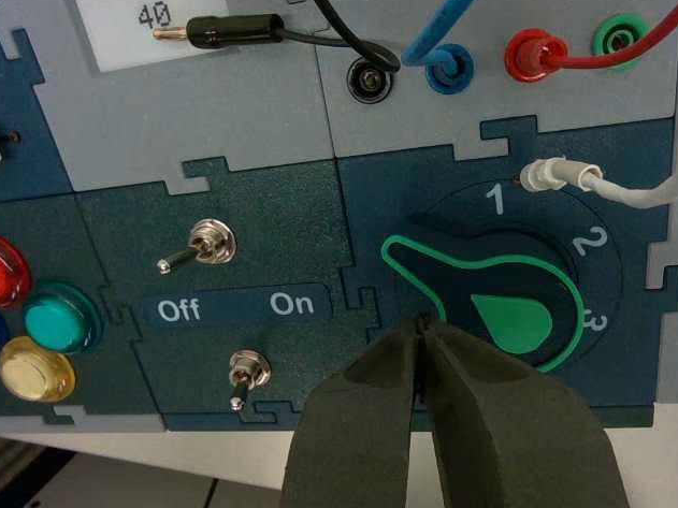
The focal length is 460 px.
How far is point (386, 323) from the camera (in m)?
0.165
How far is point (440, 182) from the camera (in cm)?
14.4
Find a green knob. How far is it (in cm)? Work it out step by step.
Location: (513, 324)
Edge pixels: (391, 236), (582, 336)
Apparent span = √((582 − 391)² + (336 − 236)²) = 216 px
Real span ≈ 6.3 cm
Distance from the camera = focal length × real span ÷ apparent span = 460 × 6.3 ÷ 216 = 13.4 cm
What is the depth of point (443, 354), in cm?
10.4
